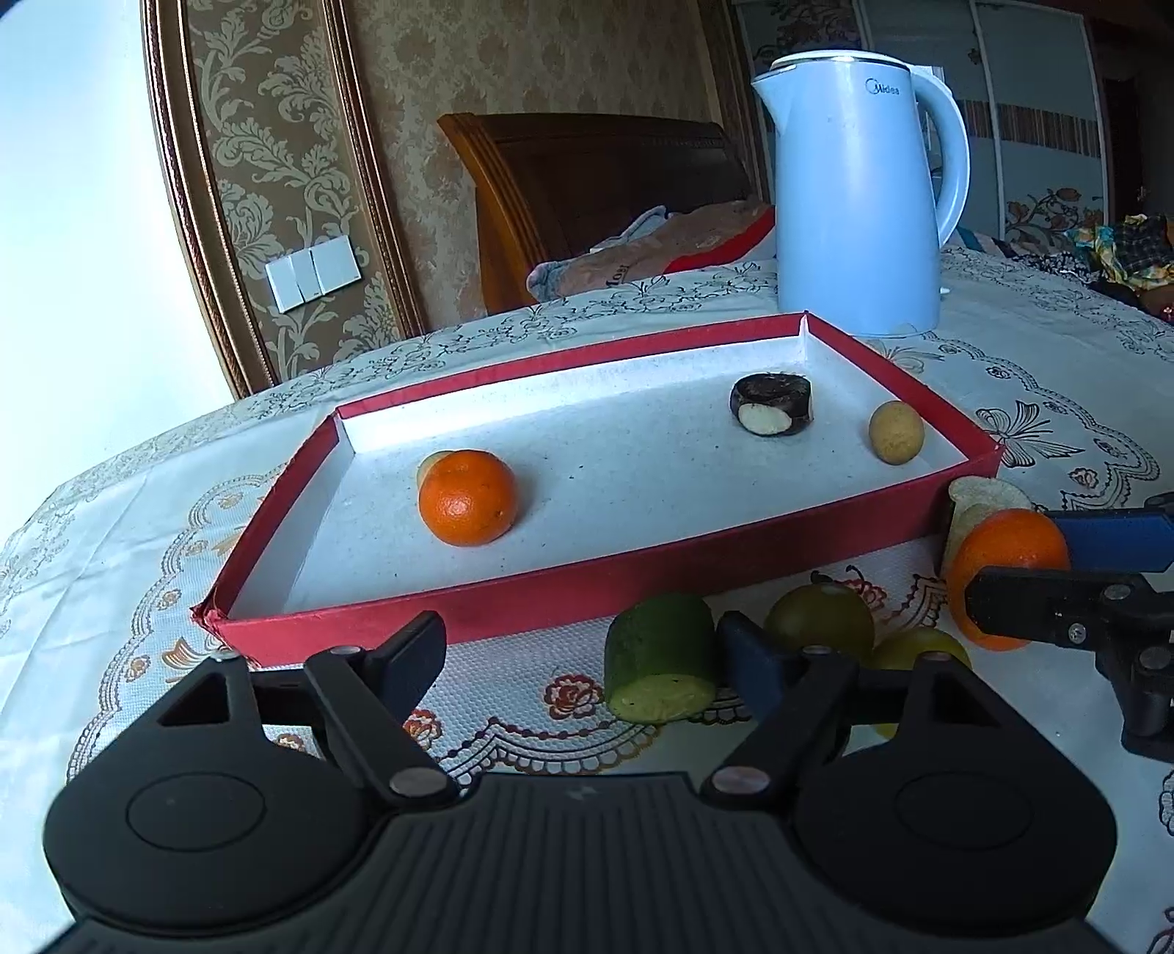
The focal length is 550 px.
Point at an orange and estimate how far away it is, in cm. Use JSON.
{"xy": [467, 488], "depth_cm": 22.2}
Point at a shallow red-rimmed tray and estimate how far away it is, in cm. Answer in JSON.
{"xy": [646, 488], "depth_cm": 25.2}
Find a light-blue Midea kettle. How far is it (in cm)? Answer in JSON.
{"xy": [862, 230], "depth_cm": 34.2}
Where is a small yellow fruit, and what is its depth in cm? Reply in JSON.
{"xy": [894, 428], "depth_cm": 22.1}
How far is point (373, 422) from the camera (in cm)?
33.1
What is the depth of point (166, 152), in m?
0.53
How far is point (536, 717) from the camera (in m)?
0.16
